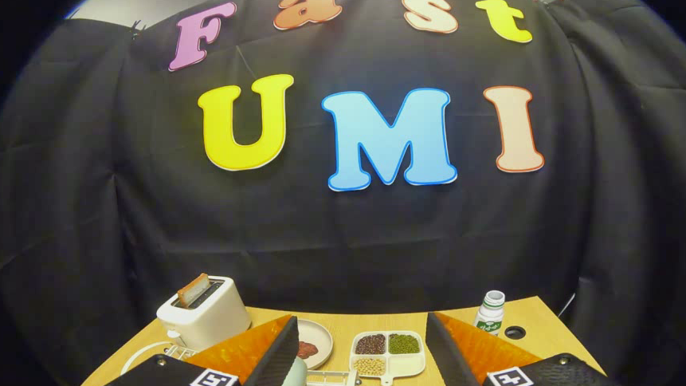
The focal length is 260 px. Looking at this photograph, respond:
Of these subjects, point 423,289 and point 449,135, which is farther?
point 423,289

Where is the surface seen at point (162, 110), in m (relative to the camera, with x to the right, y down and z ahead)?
(-0.619, -0.337, 0.693)

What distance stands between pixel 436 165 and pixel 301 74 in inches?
18.60

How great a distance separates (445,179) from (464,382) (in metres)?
0.650

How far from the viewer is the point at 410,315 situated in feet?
1.952

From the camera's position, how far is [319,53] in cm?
65.1

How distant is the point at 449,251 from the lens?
681 millimetres

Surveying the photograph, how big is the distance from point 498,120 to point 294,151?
22.82 inches

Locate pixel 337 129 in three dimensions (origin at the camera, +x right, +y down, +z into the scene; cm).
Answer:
(-1.7, -19.2, 67.3)

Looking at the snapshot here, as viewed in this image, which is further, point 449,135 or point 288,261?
point 288,261

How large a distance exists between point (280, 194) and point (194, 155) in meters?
0.319

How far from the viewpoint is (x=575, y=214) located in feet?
1.948

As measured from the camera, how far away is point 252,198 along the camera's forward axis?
713 mm

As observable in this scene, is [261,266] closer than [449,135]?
No

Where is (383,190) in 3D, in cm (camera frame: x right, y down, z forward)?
(10.6, -0.9, 68.2)

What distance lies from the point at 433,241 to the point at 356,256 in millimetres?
223

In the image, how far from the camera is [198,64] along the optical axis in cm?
67.4

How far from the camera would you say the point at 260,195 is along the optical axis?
71.1 centimetres

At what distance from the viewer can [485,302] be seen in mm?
361

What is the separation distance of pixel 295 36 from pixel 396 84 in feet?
1.179

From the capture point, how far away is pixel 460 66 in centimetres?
61.7
